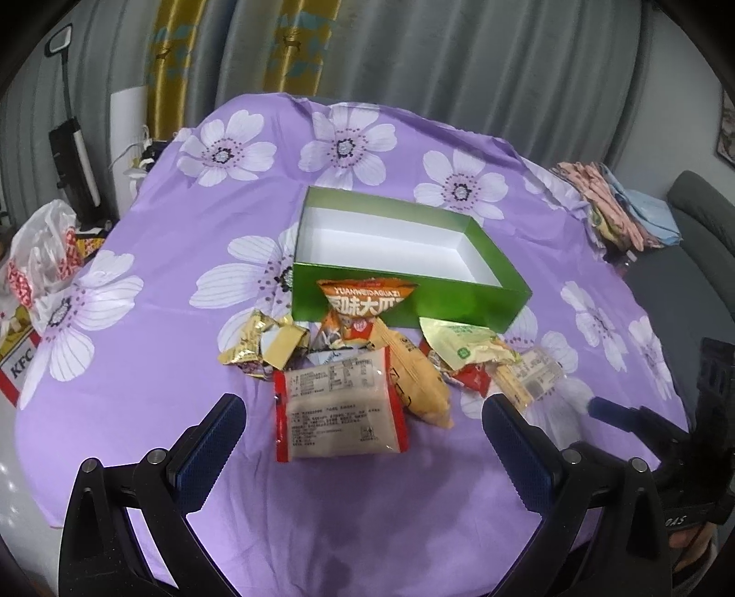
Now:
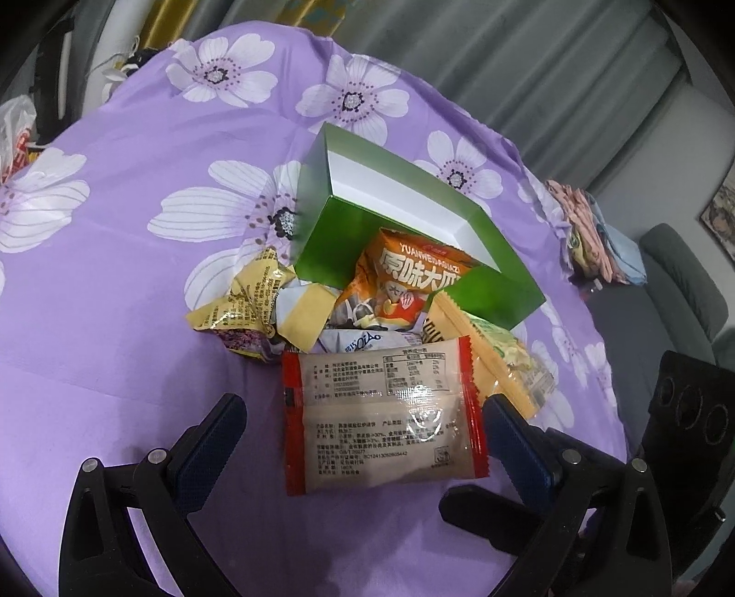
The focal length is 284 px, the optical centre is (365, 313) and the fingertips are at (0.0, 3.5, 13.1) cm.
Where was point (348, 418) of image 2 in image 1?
[307, 408]
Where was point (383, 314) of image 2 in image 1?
[345, 338]
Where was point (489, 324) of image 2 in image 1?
[470, 328]
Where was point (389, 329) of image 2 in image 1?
[354, 347]
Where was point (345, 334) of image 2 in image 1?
[322, 355]
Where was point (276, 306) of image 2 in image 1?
[260, 344]
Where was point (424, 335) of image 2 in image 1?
[369, 348]
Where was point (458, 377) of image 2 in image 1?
[383, 375]
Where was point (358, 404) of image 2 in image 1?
[313, 399]
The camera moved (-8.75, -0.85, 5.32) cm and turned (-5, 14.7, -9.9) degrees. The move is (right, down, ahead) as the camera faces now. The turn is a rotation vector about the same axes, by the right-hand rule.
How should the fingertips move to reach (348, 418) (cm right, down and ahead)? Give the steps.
Same point in image 1: (307, 408)
Lens distortion: small
With the camera's turn undone = (307, 408) rotated by (5, -14.7, 9.9) degrees = (213, 370)
Disparity in x = 213 − 348 = -135 px
Pixels from centre = 213 − 365 = -152 px
Depth = (focal length × move right − pixels from centre × move ahead) ÷ disparity = (284 × (-8.75) − (-152) × 5.32) ÷ (-135) = (-2485 − (-808.64)) ÷ (-135) = -1676.36 ÷ (-135) = 12.4 cm
Right of the camera ≈ -0.7 cm
Down from the camera ≈ 4.8 cm
Offset = (right, down, depth) − fingertips = (-0.7, 4.8, 12.4) − (0.0, 3.5, 13.1) = (-0.7, 1.3, -0.7) cm
Between the fingers? maybe
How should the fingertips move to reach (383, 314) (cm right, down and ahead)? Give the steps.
Same point in image 1: (345, 338)
Lens distortion: small
With the camera's turn undone = (345, 338) rotated by (5, -14.7, 9.9) degrees = (267, 303)
Disparity in x = 267 − 383 = -116 px
Pixels from centre = 267 − 365 = -98 px
Depth = (focal length × move right − pixels from centre × move ahead) ÷ disparity = (284 × (-8.75) − (-98) × 5.32) ÷ (-116) = (-2485 − (-521.36)) ÷ (-116) = -1963.64 ÷ (-116) = 16.9 cm
Right of the camera = (x − centre x) × depth ÷ focal length = (383 − 365) × 16.9 ÷ 284 = 1.1 cm
Down from the camera = (y − centre y) × depth ÷ focal length = (314 − 313) × 16.9 ÷ 284 = 0.1 cm
Offset = (right, down, depth) − fingertips = (1.1, 0.1, 16.9) − (0.0, 3.5, 13.1) = (1.1, -3.4, 3.8) cm
Between the fingers? no
